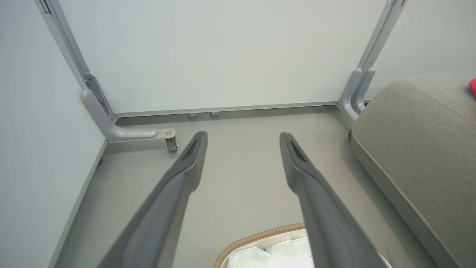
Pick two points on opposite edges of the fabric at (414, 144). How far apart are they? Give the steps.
Real size ≈ 41.0 cm
Edges: (414, 76), (414, 232)
Size in pixels = 232 − 76 = 156 px
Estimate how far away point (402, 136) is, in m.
0.44
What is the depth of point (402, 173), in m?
0.45
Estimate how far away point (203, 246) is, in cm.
44.8
